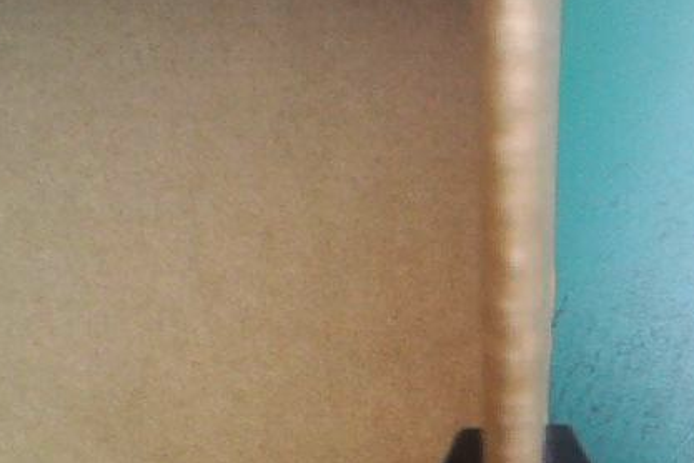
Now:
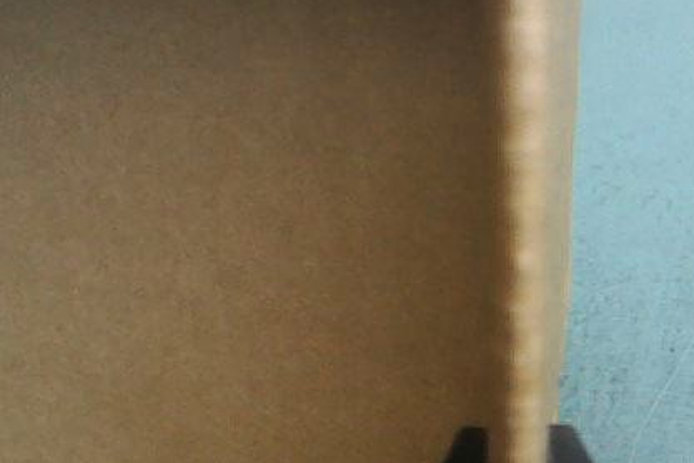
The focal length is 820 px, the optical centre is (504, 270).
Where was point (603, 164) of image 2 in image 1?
[669, 199]
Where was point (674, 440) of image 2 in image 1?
out of view
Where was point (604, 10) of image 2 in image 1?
out of view
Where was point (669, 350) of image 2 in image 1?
out of view
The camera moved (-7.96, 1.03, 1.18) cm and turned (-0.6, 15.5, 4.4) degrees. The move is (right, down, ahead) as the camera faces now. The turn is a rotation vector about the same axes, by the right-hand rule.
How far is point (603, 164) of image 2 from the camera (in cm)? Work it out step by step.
Match in image 1: (669, 199)
Lens distortion: small
Corrected for the turn = (669, 199) rotated by (0.6, -15.5, -4.4) degrees = (439, 188)
Parallax in x = 439 - 603 = -164 px
Pixels from centre = 439 - 504 = -65 px
Depth = (focal length × move right - pixels from centre × move ahead) / parallax = (820 × (-7.96) - (-65) × 1.18) / (-164) = (-6527.2 - (-76.7)) / (-164) = -6450.5 / (-164) = 39.3 cm
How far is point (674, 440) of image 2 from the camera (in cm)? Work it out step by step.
Match in image 1: out of view, so can't triangulate
Depth ≈ 34.9 cm
